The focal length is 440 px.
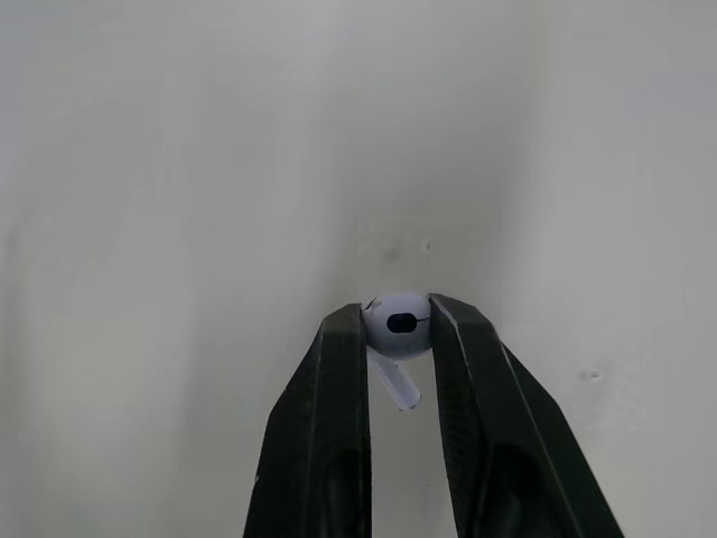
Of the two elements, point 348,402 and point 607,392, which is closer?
point 348,402

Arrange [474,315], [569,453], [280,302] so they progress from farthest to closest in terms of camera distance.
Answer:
[280,302], [474,315], [569,453]

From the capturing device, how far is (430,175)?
109 millimetres

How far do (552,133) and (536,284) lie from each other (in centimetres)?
3.9

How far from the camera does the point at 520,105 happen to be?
4.17 inches

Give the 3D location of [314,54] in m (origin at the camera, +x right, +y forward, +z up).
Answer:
(-0.011, 0.102, 0.051)

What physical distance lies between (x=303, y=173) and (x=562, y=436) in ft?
0.26

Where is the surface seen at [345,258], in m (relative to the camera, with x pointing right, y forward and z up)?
(-0.004, 0.114, 0.004)

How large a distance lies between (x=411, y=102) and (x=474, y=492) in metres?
0.08

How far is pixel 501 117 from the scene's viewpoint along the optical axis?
0.11 m

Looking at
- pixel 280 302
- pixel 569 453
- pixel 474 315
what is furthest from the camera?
pixel 280 302

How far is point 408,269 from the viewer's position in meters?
0.12

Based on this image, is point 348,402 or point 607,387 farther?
point 607,387

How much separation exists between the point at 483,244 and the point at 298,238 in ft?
0.16

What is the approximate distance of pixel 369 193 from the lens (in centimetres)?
11.0

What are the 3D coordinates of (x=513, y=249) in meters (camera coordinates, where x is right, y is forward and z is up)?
(0.040, 0.114, 0.006)

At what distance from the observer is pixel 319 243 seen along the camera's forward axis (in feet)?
0.37

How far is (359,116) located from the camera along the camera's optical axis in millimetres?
106

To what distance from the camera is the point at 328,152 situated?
10.8 centimetres

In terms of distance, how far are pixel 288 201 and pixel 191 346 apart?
0.05 m

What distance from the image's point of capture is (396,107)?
0.10 meters

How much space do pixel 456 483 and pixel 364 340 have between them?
0.03 metres
